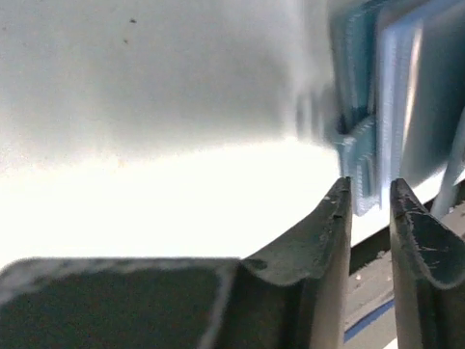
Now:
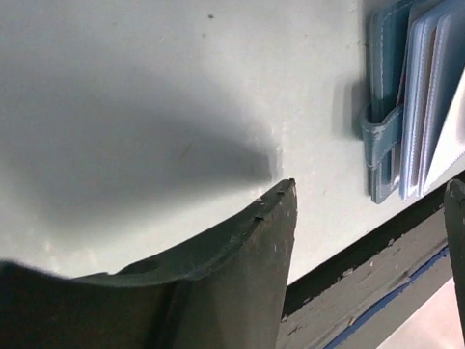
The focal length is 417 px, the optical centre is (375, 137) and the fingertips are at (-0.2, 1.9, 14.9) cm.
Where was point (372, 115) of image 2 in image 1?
[345, 124]
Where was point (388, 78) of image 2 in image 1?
[359, 85]
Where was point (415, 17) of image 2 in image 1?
[388, 20]
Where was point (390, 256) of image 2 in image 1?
[380, 268]
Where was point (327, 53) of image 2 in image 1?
[290, 59]
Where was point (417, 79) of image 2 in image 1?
[391, 88]
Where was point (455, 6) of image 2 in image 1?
[440, 8]
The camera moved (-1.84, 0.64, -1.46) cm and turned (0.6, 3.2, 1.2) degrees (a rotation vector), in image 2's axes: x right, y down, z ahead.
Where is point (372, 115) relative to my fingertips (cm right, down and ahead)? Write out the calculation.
Same point in image 1: (345, 124)
Lens distortion: small
Corrected for the turn = (345, 124) rotated by (-0.6, -3.2, -1.2) degrees = (321, 129)
Shift in x = 321 - 372 = -51 px
Pixels from centre = 321 - 375 = -54 px
Depth = (focal length * move right - pixels from centre * move ahead) / shift = (417 * (-1.84) - (-54) * (-1.46)) / (-51) = (-767.28 - 78.84) / (-51) = -846.12 / (-51) = 16.6 cm
Right of the camera = (x - centre x) * depth / focal length = (372 - 375) * 16.6 / 417 = -0.1 cm
Down from the camera = (y - centre y) * depth / focal length = (115 - 137) * 16.6 / 417 = -0.9 cm
Offset = (right, down, depth) - fingertips = (-0.1, -0.9, 16.6) - (-0.2, 1.9, 14.9) = (0.1, -2.8, 1.7) cm
Would closing now pinch that exact spot? no
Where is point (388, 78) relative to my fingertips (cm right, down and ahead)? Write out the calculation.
Same point in image 1: (359, 85)
Lens distortion: small
Corrected for the turn = (359, 85) rotated by (-0.6, -3.2, -1.2) degrees = (335, 90)
Shift in x = 335 - 388 = -53 px
Pixels from centre = 335 - 375 = -40 px
Depth = (focal length * move right - pixels from centre * move ahead) / shift = (417 * (-1.84) - (-40) * (-1.46)) / (-53) = (-767.28 - 58.4) / (-53) = -825.68 / (-53) = 15.6 cm
Right of the camera = (x - centre x) * depth / focal length = (388 - 375) * 15.6 / 417 = 0.5 cm
Down from the camera = (y - centre y) * depth / focal length = (78 - 137) * 15.6 / 417 = -2.2 cm
Offset = (right, down, depth) - fingertips = (0.5, -2.2, 15.6) - (-0.2, 1.9, 14.9) = (0.7, -4.1, 0.7) cm
Would closing now pinch that exact spot? no
